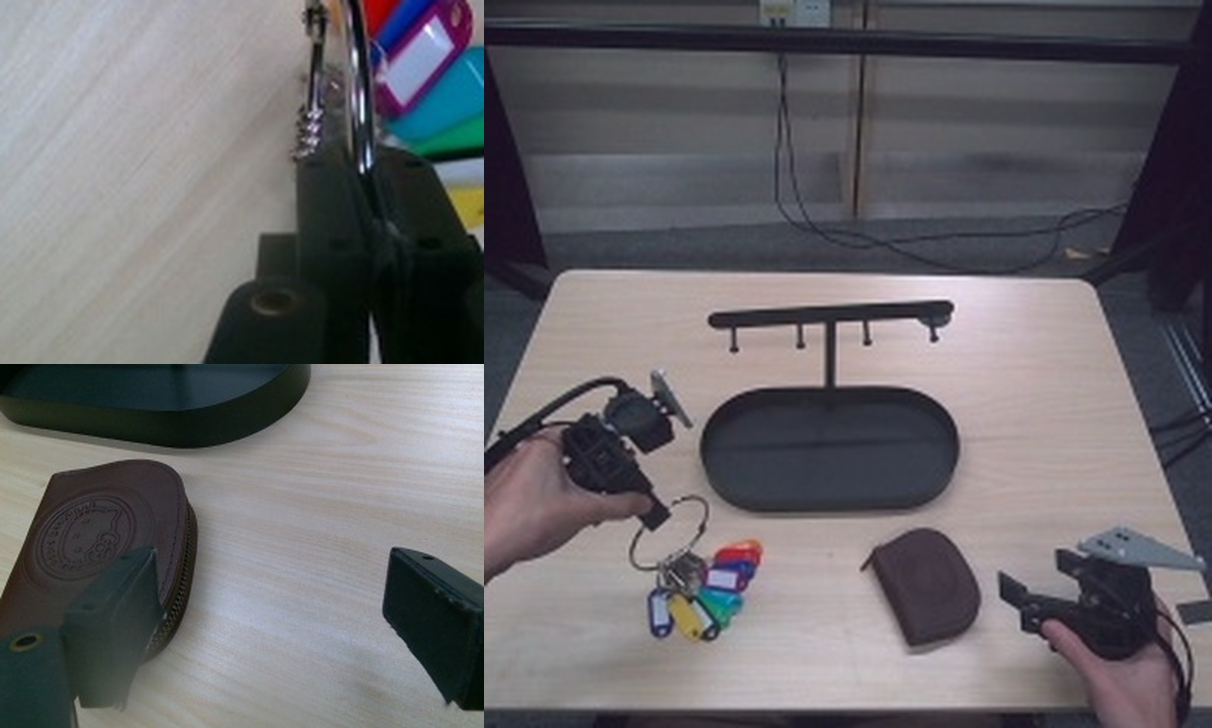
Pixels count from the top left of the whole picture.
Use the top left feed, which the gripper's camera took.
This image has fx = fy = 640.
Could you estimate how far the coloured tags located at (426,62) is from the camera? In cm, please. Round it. 19 cm
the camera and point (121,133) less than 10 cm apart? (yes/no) no
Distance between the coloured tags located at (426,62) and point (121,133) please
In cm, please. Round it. 10 cm
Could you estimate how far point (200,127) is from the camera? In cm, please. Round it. 21 cm
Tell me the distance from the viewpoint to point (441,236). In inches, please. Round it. 3 in
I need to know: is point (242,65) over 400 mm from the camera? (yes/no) no
